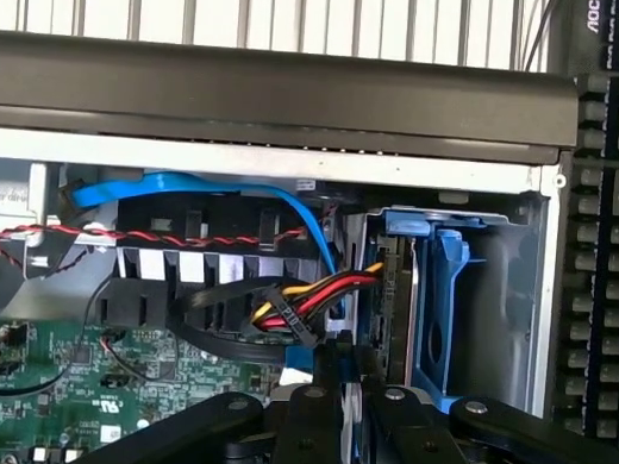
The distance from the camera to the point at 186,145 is 17.0 cm.
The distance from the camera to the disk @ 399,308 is 19.3 cm.
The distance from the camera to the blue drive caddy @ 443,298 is 22.0 cm.
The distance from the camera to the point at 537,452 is 8.9 cm.
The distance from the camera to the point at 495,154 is 17.4 cm.
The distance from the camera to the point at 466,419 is 10.1 cm.
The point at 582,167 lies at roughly 32.2 cm from the camera.
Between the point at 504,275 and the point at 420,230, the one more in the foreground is the point at 420,230.
